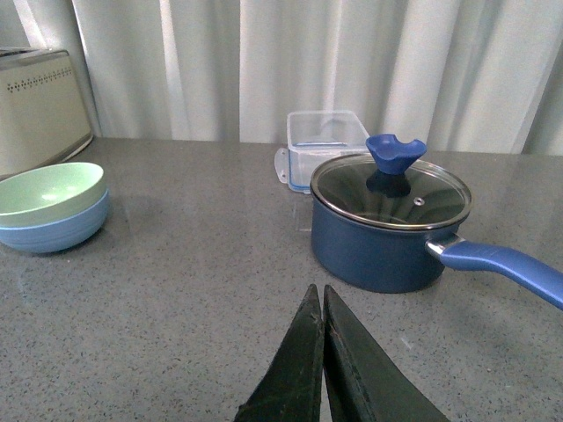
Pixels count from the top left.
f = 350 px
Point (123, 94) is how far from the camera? I'd say 72.2 cm.
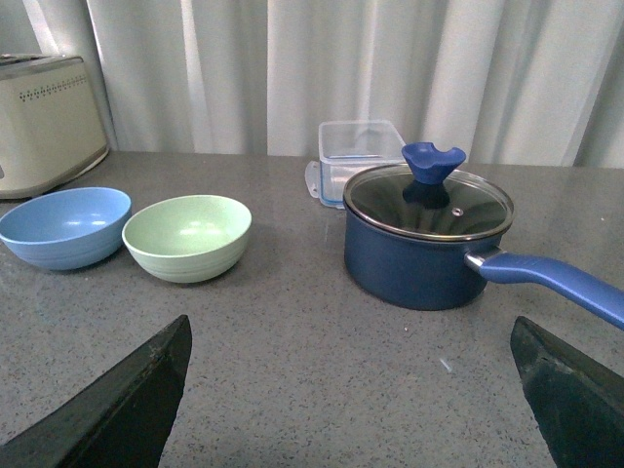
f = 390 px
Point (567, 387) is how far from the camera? I'd say 8.1 cm.
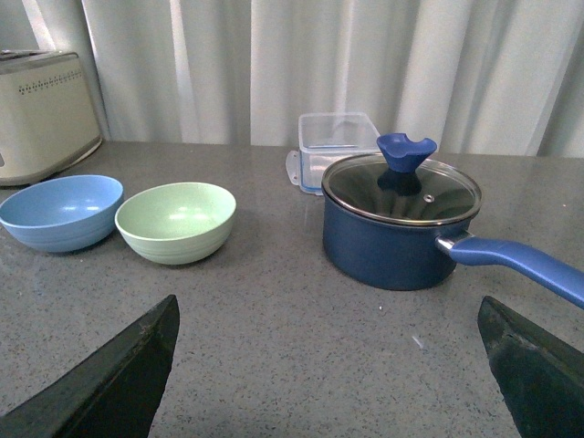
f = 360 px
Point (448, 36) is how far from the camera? I'd say 63.3 cm.
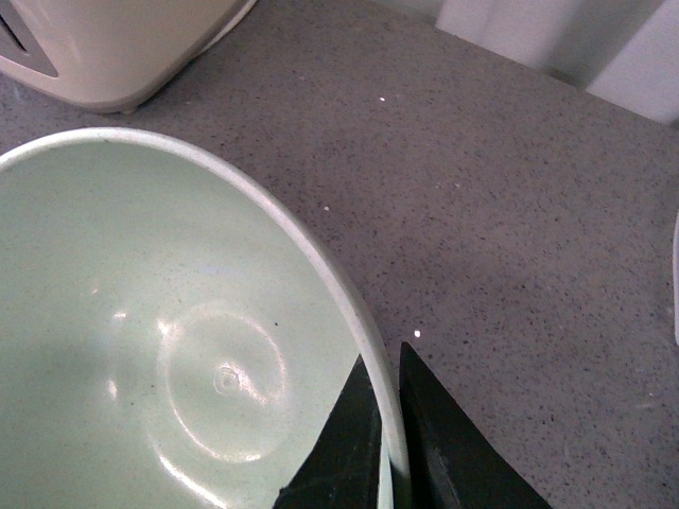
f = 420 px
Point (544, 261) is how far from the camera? I'd say 30.0 cm.
